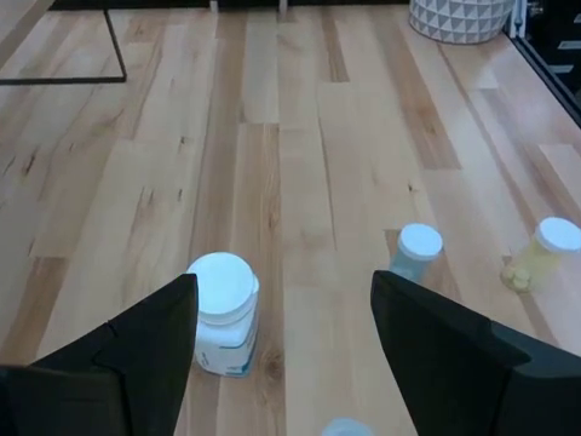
Which direction, right or left, must x grow across the image so that the small pale bottle seen at (557, 240) gets a larger x than the small white-capped medicine bottle seen at (226, 325)?
Options: left | right
-> right
Would choosing the small pale bottle seen at (557, 240) be an error if the request was for whichever of the small pale bottle seen at (557, 240) and the small white-capped medicine bottle seen at (226, 325) is further right in the image?
Options: yes | no
-> no
